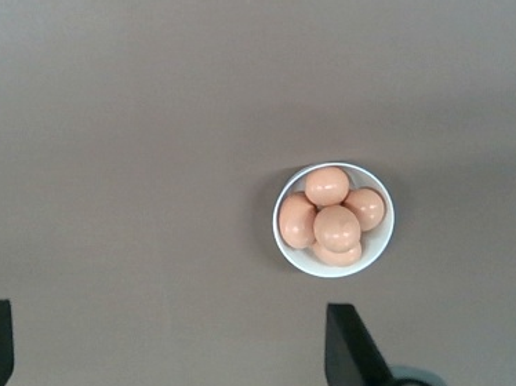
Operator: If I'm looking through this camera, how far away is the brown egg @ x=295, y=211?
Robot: ~52.7 centimeters.
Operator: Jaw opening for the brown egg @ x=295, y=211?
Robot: ~3.4 centimeters.
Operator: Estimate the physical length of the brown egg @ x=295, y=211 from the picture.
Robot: ~5.4 centimeters.
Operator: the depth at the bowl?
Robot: ~53.2 centimeters.
